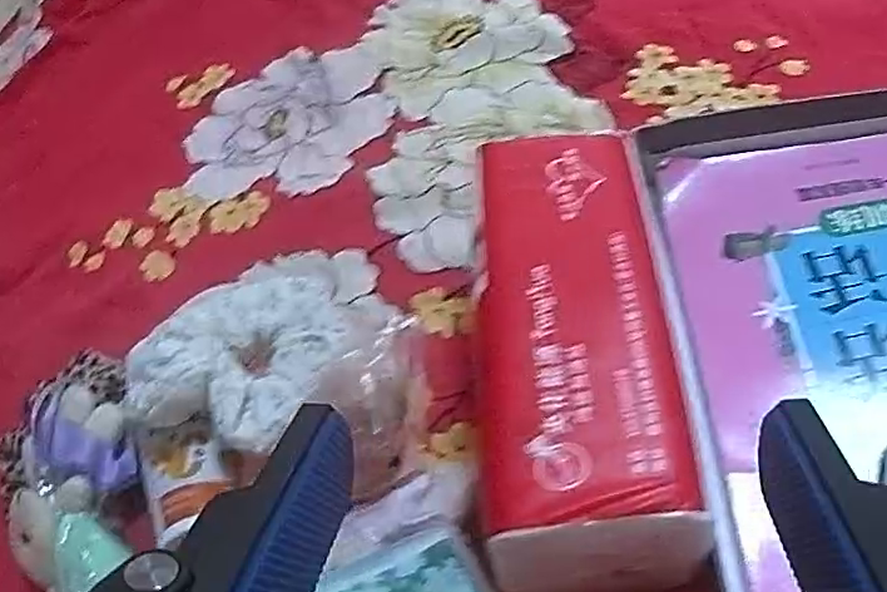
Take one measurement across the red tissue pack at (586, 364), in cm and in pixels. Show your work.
Real size ≈ 6.6 cm
Edge pixels: (481, 378), (671, 353)
Size in the image = √((671 − 481)² + (378 − 353)²) = 192 px
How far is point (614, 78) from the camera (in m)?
0.50
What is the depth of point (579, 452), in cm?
23.7
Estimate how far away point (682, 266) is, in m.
0.38
